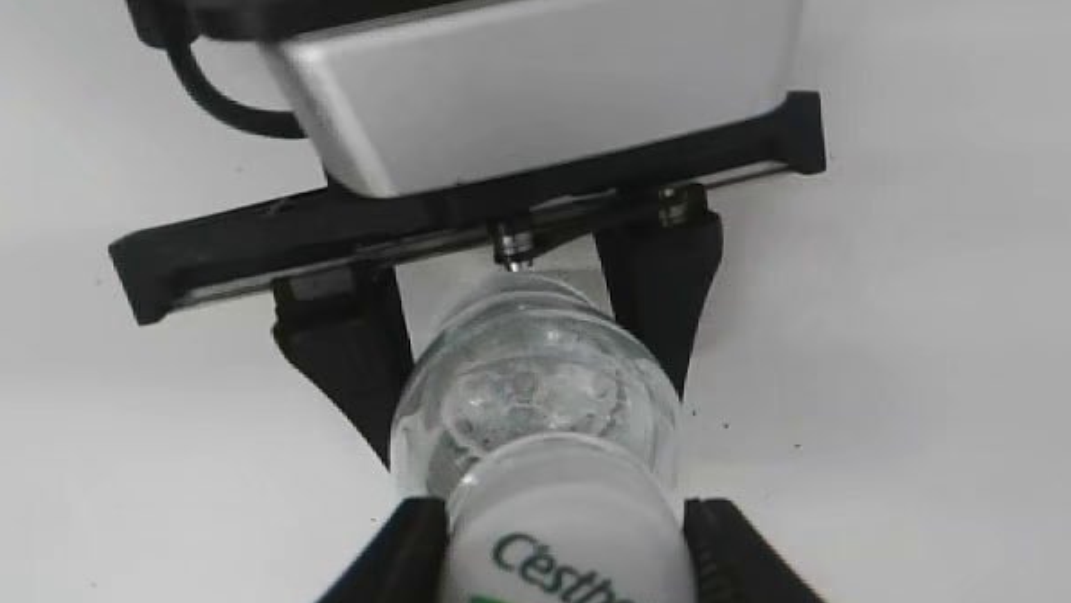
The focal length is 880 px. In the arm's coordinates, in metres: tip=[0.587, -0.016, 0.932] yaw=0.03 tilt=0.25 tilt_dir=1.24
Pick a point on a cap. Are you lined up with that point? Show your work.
Cap: pixel (566, 600)
Going straight down, the gripper lands at: (568, 568)
Offset right in the picture ≈ -0.002 m
Offset up in the picture ≈ 0.004 m
Picture right, in the arm's axes = (cos(yaw), sin(yaw)) = (cos(0.03), sin(0.03)) = (1.000, 0.030)
Picture up, in the arm's axes = (-sin(yaw), cos(yaw)) = (-0.030, 1.000)
Move = offset right × picture right + offset up × picture up = -0.002 × (1.000, 0.030) + 0.004 × (-0.030, 1.000) = (-0.002, 0.004) m
New position = tip + move = (0.587, -0.016) + (-0.002, 0.004) = (0.585, -0.012) m
Distance to move = √((-0.002)² + 0.004²) = 0.004 m
Lined up (within 0.02 m)? 0.004 < 0.02, so yes
